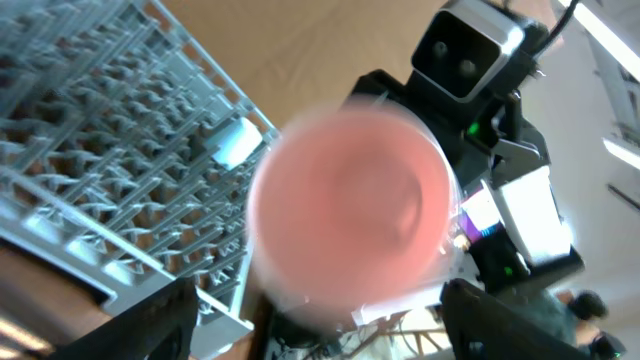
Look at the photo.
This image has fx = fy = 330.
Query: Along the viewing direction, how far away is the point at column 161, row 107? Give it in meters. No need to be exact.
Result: 0.59
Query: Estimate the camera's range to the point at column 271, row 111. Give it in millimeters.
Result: 924
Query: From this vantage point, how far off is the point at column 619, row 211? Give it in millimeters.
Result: 2436
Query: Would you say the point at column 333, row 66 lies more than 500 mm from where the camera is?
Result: yes
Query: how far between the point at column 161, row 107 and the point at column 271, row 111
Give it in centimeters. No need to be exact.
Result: 37
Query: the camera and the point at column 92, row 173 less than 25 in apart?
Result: yes
